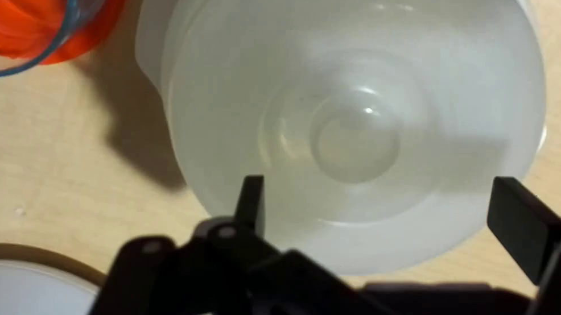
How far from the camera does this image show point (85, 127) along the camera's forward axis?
351 mm

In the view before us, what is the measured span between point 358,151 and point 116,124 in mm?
233

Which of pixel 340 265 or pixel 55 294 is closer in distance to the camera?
pixel 340 265

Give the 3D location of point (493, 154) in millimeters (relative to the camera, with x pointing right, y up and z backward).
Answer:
(96, 1, -185)

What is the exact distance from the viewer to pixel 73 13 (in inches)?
9.20

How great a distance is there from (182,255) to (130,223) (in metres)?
0.30

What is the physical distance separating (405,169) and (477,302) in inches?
4.19

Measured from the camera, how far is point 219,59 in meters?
0.17

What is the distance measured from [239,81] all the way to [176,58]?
0.099 ft

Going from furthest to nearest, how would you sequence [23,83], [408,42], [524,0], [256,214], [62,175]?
[62,175] > [23,83] > [524,0] > [408,42] > [256,214]

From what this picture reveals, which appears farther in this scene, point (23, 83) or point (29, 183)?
point (29, 183)

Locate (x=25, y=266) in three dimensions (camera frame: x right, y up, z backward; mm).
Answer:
(-226, -97, -386)

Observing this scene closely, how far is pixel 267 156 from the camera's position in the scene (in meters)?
0.20

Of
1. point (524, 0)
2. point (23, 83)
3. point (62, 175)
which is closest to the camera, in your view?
point (524, 0)

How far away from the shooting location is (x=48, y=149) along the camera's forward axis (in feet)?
1.19

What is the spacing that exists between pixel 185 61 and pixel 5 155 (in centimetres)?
27.2

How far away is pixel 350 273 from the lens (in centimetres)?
22.4

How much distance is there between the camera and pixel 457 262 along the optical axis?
396 millimetres

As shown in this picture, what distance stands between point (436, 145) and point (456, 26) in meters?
0.05

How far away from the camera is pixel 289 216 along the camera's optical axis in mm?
209

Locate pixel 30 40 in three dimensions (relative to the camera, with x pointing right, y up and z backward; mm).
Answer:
(-179, 84, -305)

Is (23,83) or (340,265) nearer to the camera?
(340,265)

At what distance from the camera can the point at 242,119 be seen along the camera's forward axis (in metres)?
0.19
